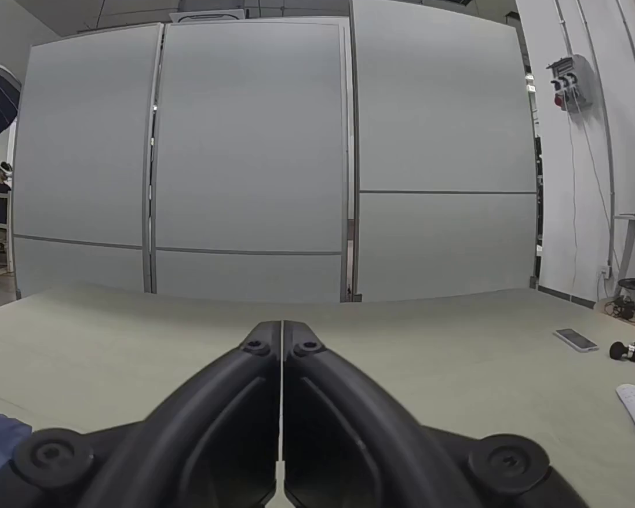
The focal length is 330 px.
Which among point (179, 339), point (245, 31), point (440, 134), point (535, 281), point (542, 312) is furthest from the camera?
point (535, 281)

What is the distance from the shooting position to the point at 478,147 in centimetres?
165.5

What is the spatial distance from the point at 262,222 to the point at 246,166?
28.5 centimetres

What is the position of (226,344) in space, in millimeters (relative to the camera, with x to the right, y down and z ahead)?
(-233, 247, 845)

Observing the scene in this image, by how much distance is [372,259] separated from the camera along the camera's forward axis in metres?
1.664

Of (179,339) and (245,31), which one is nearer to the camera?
(179,339)

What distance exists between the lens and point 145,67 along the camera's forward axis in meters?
1.361

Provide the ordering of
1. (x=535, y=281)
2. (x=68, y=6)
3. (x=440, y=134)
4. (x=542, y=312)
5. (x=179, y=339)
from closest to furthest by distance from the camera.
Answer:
(x=179, y=339)
(x=542, y=312)
(x=440, y=134)
(x=535, y=281)
(x=68, y=6)

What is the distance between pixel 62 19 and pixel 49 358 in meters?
9.407

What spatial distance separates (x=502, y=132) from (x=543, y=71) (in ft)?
4.030

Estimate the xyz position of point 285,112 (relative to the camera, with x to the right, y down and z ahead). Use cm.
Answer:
(-15.3, -69.3, 150.4)

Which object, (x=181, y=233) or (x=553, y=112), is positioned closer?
(x=181, y=233)

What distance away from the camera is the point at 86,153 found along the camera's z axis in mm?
1399

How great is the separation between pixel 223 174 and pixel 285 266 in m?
0.546

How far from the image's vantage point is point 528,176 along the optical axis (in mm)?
1733

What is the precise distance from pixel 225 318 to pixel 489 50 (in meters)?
2.046

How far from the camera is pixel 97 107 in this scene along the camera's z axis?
136.3 cm

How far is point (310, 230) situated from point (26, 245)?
1.662 metres

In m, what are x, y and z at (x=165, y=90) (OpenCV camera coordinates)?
(-0.777, -0.815, 1.406)

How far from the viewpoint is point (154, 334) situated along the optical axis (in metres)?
0.841

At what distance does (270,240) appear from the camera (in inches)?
62.89

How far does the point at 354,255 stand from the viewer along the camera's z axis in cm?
164.9

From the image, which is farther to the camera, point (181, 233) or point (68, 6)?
point (68, 6)
